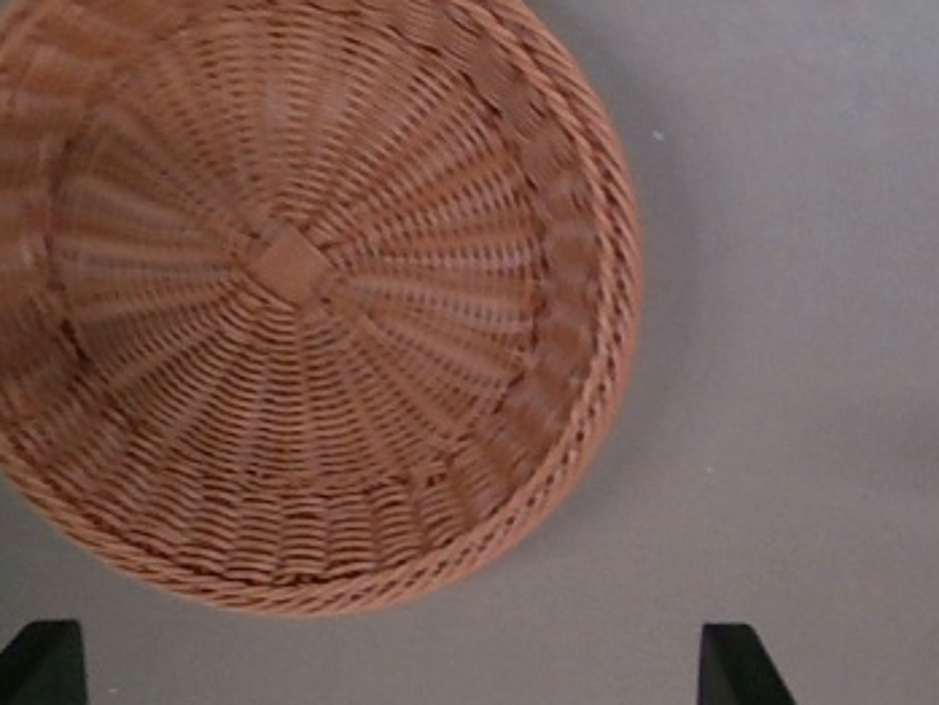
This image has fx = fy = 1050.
What distance along the pointing axis separates the jaws from the basket @ (281, 254)? I need it in centimetres.
Close to 30.0 centimeters.
In this wrist-cam shot, is the basket @ (281, 254) right of the fingers?
no
Check the wrist cam and decide if the hand goes up or down to aim at the basket @ (281, 254).
In the picture, up.
